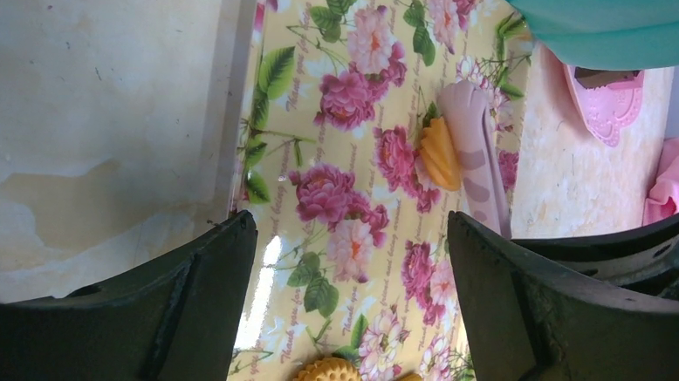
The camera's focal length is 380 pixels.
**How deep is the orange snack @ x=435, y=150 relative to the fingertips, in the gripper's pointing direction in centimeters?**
Moving straight along its axis, the tool tip reaches the level of the orange snack @ x=435, y=150 after 6.9 cm.

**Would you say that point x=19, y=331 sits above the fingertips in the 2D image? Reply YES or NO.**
NO.

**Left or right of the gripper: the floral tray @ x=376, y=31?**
With the gripper as reference, the floral tray @ x=376, y=31 sits to the right.

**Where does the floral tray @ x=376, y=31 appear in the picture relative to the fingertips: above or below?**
In the picture, the floral tray @ x=376, y=31 is above the fingertips.

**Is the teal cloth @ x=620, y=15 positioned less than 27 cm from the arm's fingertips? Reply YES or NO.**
YES

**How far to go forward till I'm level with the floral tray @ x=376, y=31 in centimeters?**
The along-axis distance from the fingertips to the floral tray @ x=376, y=31 works out to 9.9 cm.

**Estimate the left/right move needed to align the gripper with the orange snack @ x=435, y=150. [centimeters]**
Seen from the wrist camera, the orange snack @ x=435, y=150 is offset from the fingertips by 4.9 cm to the right.

